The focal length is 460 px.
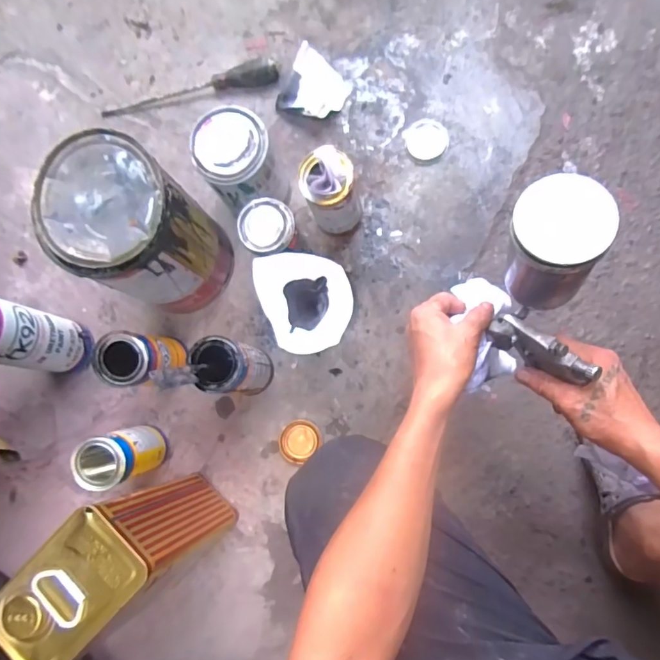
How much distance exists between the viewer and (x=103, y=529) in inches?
18.43

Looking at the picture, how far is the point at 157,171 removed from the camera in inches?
21.34

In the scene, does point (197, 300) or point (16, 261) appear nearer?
point (197, 300)

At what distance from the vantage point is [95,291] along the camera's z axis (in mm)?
768

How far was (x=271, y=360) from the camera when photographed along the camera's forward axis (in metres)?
0.708

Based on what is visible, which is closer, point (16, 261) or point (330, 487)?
point (330, 487)

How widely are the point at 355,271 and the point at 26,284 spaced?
52.7cm

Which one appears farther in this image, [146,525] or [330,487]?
[146,525]

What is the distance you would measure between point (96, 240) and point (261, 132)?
246 millimetres

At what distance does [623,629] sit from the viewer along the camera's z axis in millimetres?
587

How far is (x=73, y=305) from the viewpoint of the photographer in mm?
763

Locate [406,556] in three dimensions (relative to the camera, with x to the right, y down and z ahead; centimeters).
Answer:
(6.4, 19.0, 35.9)

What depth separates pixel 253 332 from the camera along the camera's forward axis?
0.718 meters

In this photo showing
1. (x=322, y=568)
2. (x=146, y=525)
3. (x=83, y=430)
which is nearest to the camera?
(x=322, y=568)

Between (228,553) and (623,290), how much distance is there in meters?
0.714

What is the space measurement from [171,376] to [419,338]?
0.296 m

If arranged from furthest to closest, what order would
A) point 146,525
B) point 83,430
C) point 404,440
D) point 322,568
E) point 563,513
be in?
point 83,430 > point 563,513 > point 146,525 > point 404,440 > point 322,568

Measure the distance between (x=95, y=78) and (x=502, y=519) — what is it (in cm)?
95.7

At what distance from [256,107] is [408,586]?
0.727m

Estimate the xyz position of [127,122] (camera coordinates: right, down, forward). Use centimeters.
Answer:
(-32.4, -32.9, 81.6)

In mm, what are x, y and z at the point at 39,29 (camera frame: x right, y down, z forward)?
(-475, -490, 863)

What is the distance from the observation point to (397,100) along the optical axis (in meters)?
0.750

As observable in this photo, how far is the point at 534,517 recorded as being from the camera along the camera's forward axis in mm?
636
